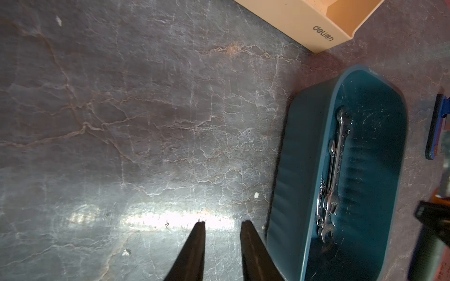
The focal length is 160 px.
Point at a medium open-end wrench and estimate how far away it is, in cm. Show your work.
Position in the image: (344, 120)
Endpoints: (324, 242), (346, 109)
Size in the image = sqrt((346 - 324)^2 + (242 - 109)^2) = 135 px
Real size ≈ 19.7 cm
Depth = focal length * real size / size in the image = 160 * 19.7 / 135 = 23.3 cm
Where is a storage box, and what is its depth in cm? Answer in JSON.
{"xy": [321, 24], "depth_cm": 16.6}
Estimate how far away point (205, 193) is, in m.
0.17
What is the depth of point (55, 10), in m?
0.11
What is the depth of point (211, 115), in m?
0.17
